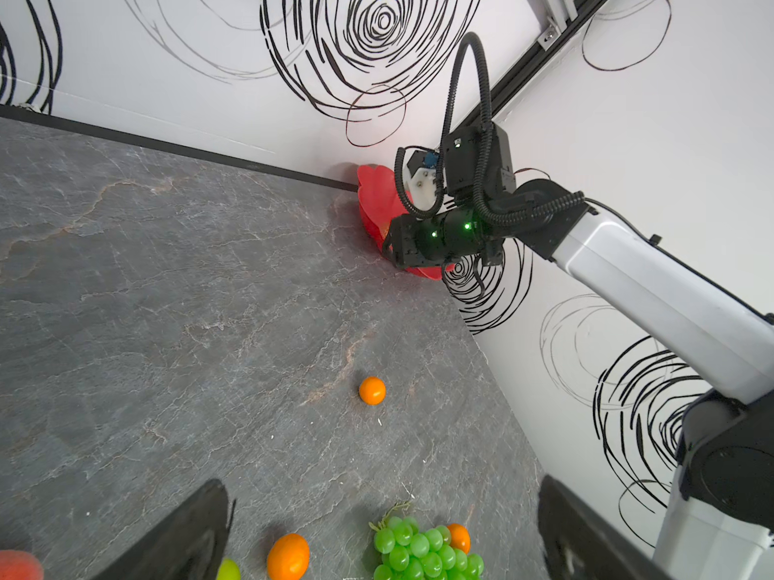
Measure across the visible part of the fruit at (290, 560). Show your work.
True size: about 3.2 cm
Opposite edges: (271, 549), (306, 570)
Size in the image = sqrt((306 - 271)^2 + (570 - 549)^2) = 41 px
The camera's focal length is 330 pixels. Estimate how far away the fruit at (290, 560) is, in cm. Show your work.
Depth = focal length * true size / size in the image = 330 * 3.2 / 41 = 25.8 cm
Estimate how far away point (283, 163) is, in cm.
56.7
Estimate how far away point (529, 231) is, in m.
0.327
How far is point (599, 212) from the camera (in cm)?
29.6
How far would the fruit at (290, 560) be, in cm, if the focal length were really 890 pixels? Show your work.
Depth = focal length * true size / size in the image = 890 * 3.2 / 41 = 69.5 cm
